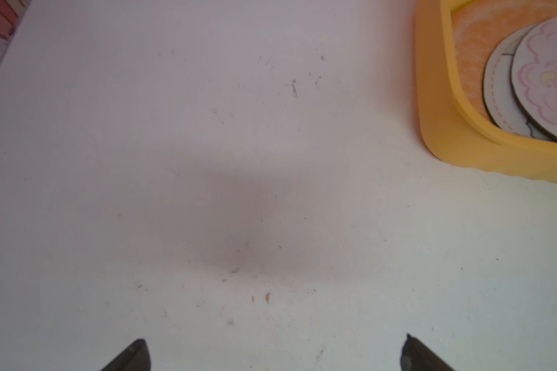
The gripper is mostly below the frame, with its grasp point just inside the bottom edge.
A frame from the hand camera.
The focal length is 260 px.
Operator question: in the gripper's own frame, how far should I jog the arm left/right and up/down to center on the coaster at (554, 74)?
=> right by 28.3 centimetres, up by 8.8 centimetres
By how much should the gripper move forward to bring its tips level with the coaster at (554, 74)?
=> 22.2 centimetres
